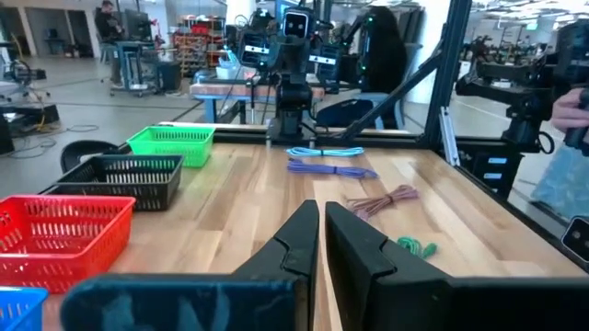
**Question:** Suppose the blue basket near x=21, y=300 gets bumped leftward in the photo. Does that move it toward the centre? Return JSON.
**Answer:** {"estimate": "no"}

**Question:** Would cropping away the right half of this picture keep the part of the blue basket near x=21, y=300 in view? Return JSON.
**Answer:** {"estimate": "yes"}

